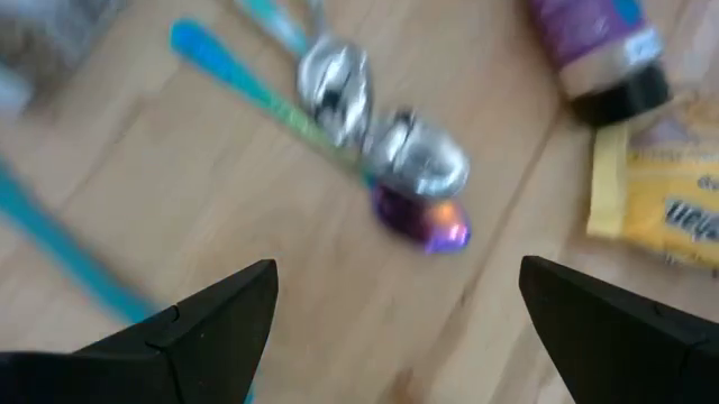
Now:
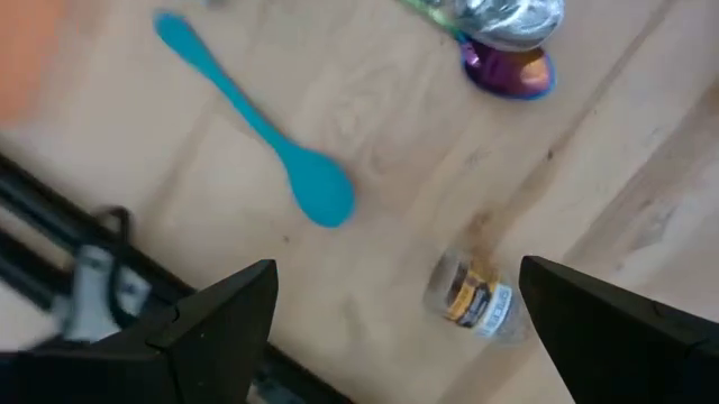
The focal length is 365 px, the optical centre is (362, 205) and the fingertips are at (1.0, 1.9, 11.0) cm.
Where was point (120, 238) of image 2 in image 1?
out of view
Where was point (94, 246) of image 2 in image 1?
out of view
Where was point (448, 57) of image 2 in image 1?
[357, 199]
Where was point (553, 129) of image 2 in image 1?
[463, 273]
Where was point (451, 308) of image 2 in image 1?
out of view
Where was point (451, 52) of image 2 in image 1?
[358, 195]
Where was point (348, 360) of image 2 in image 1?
out of view
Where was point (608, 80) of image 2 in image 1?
[502, 222]
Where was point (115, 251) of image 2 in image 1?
out of view
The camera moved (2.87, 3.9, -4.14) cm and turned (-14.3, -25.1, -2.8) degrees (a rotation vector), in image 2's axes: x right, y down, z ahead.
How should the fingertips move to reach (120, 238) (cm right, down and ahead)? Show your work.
Same point in image 1: out of view, so can't triangulate
Depth ≈ 25.4 cm
Right of the camera ≈ -17.0 cm
Down from the camera ≈ 2.3 cm
From the fingertips = (right, down, depth) - fingertips = (-17.0, 2.3, 25.4) - (1.0, 1.9, 11.0) = (-18.0, 0.4, 14.4) cm
Between the fingers? no
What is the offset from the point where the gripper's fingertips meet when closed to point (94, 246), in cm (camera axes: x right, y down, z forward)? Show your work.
Same point in image 1: out of view, so can't triangulate
Depth ≈ 25.0 cm
Right of the camera ≈ -18.6 cm
Down from the camera ≈ 2.8 cm
From the fingertips = (right, down, depth) - fingertips = (-18.6, 2.8, 25.0) - (1.0, 1.9, 11.0) = (-19.6, 0.9, 14.0) cm
Between the fingers? no
